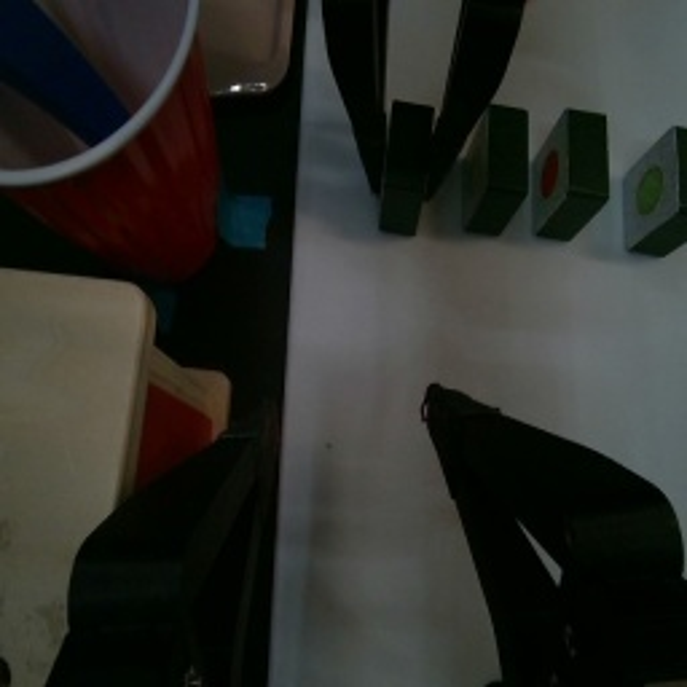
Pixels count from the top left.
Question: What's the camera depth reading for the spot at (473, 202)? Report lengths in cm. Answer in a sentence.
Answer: The camera is 20.8 centimetres from the spot at (473, 202).

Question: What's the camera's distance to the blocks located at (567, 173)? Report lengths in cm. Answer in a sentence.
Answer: It's 19.3 centimetres away.

